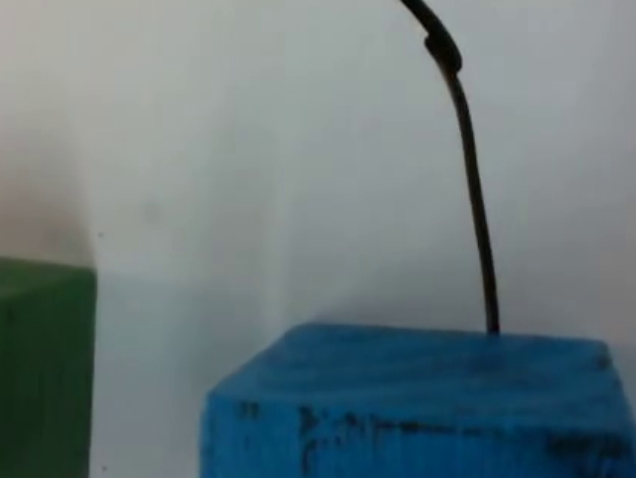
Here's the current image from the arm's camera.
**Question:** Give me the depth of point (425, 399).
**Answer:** 10.6 cm

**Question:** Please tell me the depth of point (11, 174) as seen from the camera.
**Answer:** 16.5 cm

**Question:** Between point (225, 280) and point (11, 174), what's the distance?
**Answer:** 4.3 cm

